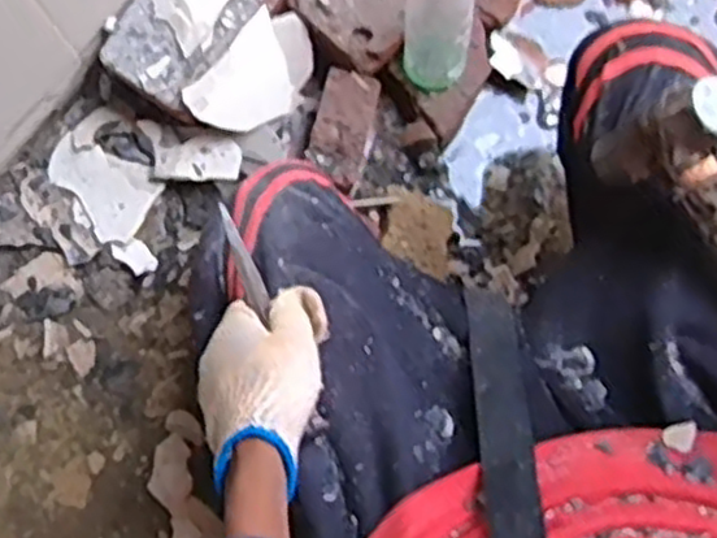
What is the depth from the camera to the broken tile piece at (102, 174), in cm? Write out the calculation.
Opposite edges: (64, 134), (140, 228)
Physical size across the line of sight ~ 11.7 cm
Size in pixels = sqrt((140 - 64)**2 + (228 - 134)**2) = 121 px
Focal length ~ 890 px
Depth = focal length * physical size / size in pixels = 890 * 11.7 / 121 = 86.1 cm
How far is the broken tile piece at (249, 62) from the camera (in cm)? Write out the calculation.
Opposite edges: (297, 16), (197, 122)
Physical size across the line of sight ~ 13.3 cm
Size in pixels = sqrt((297 - 197)**2 + (122 - 16)**2) = 146 px
Depth = focal length * physical size / size in pixels = 890 * 13.3 / 146 = 81.1 cm
